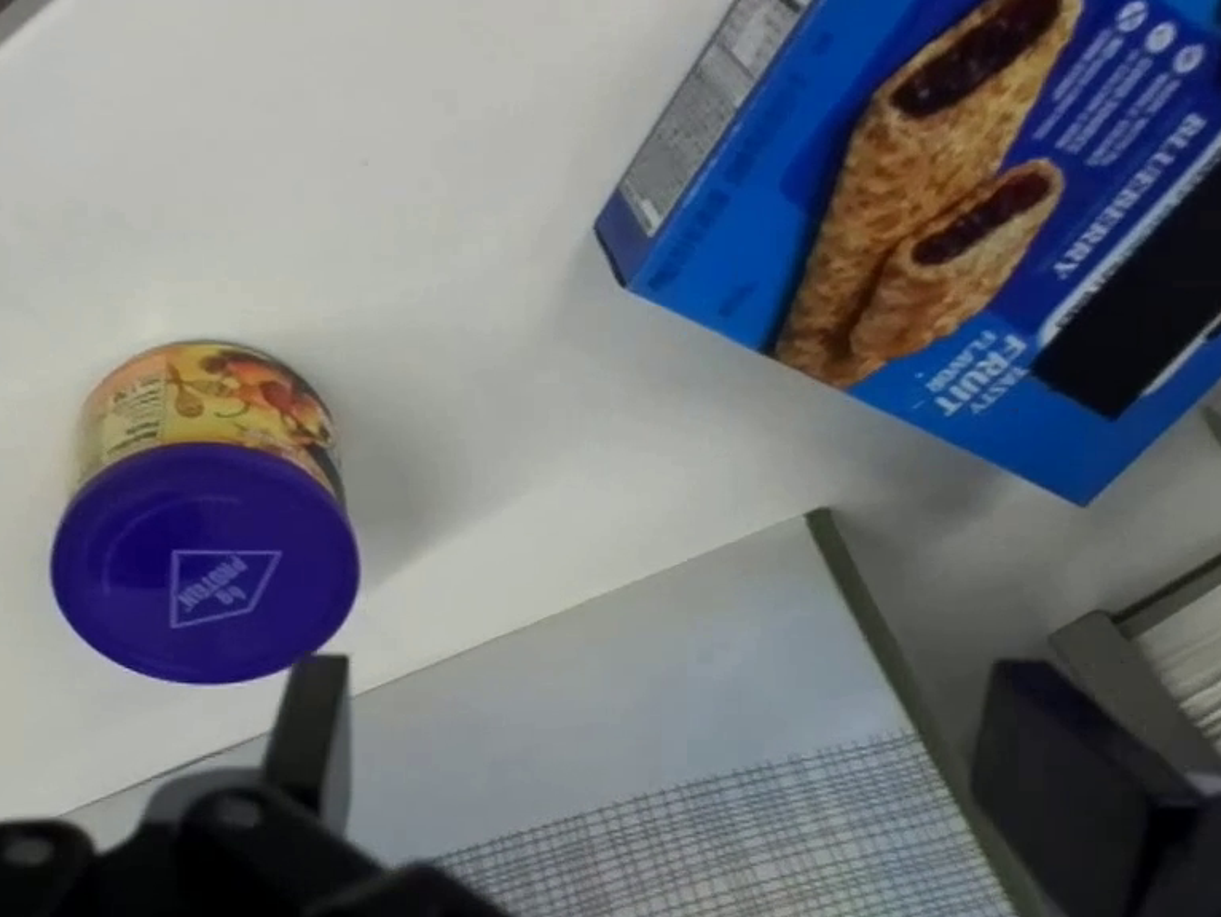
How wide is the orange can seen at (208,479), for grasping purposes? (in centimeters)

About 7.9 cm.

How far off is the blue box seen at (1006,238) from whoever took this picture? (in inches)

About 12.4 in.

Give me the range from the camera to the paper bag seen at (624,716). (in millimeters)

About 401 mm.

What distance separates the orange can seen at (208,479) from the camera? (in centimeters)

About 31.7 cm.

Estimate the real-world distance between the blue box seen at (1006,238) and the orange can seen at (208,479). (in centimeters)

About 22.5 cm.

